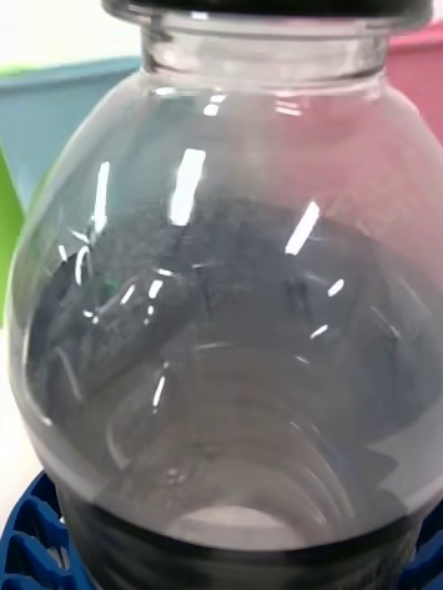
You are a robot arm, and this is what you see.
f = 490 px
1. What depth would a depth sensor at the camera report for pixel column 16, row 132? Roughly is fine.
278 mm
2. Pixel column 49, row 120 and pixel column 31, row 10: how much farther off is the second one? Roughly is fine.
213 mm
3. What is the distance between pixel column 16, row 132 and pixel column 26, row 86, measured point to point? Roughly is fine.
32 mm
4. Depth reading at pixel column 70, row 66? Roughly is fine.
371 mm
5. Which is farther from the spot the photo was taken from, pixel column 433, row 66 or pixel column 26, row 86?
Pixel column 26, row 86
